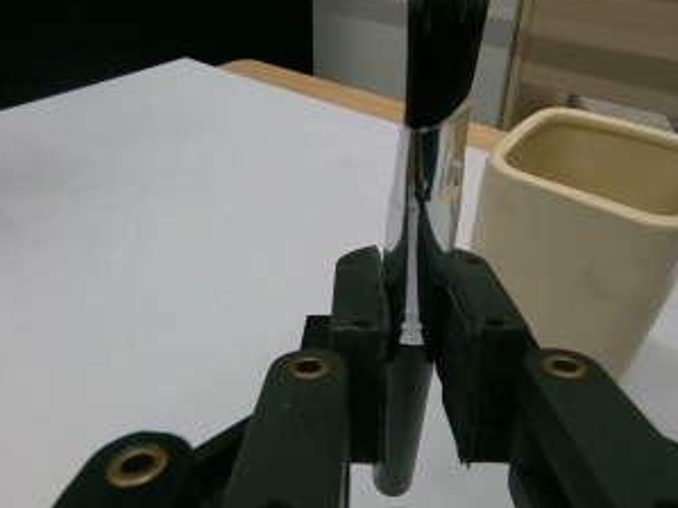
Prompt: camera distance: the point at column 341, row 409 less than the point at column 608, row 121?
Response: Yes

Prompt: Where along the depth axis is the point at column 282, row 150, counting from the camera, in inches?
Response: 17.4

Prompt: I want the one farther from the camera, the point at column 171, row 139 or the upright brush at column 431, row 157.
Response: point at column 171, row 139

Prompt: Is the point at column 617, row 141 less than 20 inches from the camera?
Response: Yes

Prompt: Is the point at column 119, row 271 further back in the scene than the point at column 427, row 472?
Response: Yes

Prompt: Using depth, how far is the point at column 427, row 472 from the upright brush at column 431, row 157, in inches?
Response: 6.6

Prompt: If you measured straight from the point at column 119, row 271 to the point at column 608, row 121 with a ruler, what would you get, in inches?
Response: 11.3

